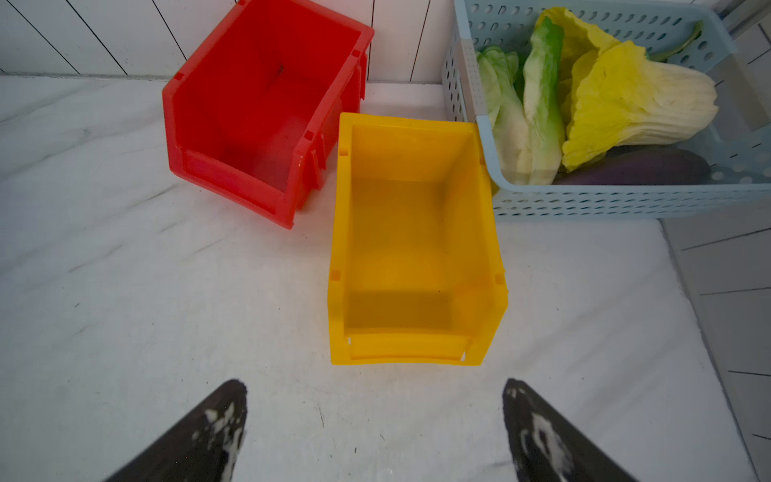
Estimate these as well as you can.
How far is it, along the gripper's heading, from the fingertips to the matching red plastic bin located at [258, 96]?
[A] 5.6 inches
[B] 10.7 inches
B

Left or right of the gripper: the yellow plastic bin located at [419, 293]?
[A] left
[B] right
B

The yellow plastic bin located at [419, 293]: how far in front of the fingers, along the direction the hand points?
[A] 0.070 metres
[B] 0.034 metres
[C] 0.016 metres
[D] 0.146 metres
D

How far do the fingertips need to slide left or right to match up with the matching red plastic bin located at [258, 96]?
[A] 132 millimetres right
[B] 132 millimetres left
B

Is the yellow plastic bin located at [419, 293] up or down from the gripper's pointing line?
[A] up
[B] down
B

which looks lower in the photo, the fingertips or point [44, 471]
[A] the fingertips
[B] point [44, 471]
B

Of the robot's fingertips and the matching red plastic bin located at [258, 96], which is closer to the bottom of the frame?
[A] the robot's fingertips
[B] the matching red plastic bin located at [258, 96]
A

